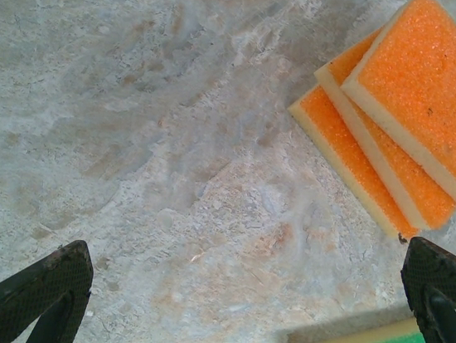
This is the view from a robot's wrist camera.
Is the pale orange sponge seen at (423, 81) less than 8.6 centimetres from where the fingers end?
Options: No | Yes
No

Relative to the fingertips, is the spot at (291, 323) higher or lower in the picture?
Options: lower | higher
lower

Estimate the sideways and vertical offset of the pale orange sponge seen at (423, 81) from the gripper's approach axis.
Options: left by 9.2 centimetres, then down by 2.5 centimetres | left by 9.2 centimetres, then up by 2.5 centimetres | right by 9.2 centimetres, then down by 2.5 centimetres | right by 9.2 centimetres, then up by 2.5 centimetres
right by 9.2 centimetres, then up by 2.5 centimetres

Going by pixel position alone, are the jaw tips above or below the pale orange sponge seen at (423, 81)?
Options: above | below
below

